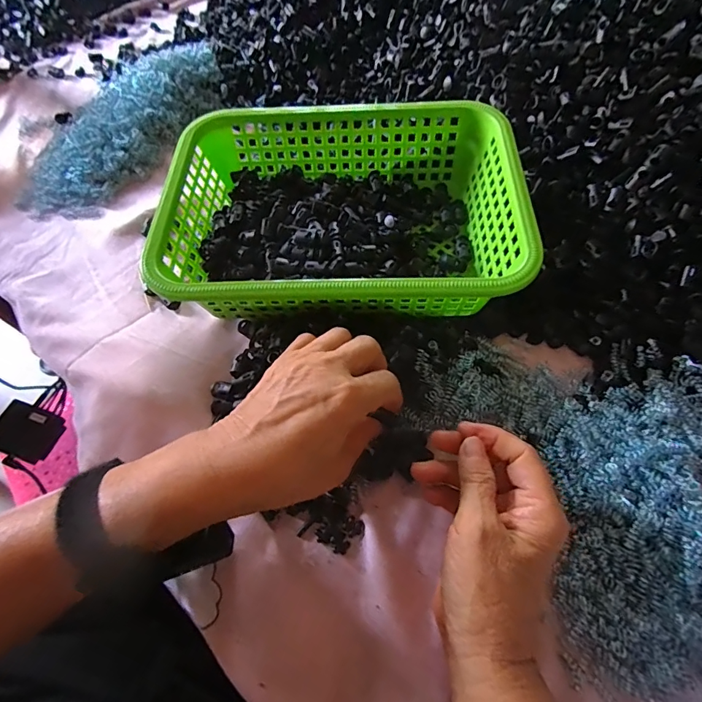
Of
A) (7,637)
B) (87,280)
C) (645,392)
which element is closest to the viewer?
(7,637)

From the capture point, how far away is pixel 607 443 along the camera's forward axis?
12.13 inches

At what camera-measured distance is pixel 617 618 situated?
26.8 cm

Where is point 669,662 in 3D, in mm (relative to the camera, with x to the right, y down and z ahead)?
(191, 187, 260)

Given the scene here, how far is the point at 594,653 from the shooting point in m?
0.266

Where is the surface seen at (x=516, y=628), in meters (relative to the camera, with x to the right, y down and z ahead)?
(0.085, 0.143, 0.223)

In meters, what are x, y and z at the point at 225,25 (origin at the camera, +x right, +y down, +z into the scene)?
(-0.180, -0.466, 0.617)

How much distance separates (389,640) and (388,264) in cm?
27.5

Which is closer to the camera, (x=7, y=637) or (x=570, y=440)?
(x=7, y=637)

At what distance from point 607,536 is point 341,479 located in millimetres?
179

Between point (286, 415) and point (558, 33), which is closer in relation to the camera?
point (286, 415)

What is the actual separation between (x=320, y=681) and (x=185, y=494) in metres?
0.149

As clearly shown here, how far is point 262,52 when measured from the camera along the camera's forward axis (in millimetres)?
544

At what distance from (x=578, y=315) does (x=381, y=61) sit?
1.192ft

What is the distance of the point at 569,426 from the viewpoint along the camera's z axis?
0.323m

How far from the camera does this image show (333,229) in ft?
1.251

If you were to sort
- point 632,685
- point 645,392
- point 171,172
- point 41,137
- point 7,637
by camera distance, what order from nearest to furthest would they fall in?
1. point 7,637
2. point 632,685
3. point 645,392
4. point 171,172
5. point 41,137

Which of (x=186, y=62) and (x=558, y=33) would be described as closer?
(x=558, y=33)

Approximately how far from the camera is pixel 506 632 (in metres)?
0.221

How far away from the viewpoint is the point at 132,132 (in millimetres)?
501

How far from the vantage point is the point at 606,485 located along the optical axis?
0.292m

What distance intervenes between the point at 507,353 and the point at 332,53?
1.397 ft

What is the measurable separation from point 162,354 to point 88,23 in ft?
2.018
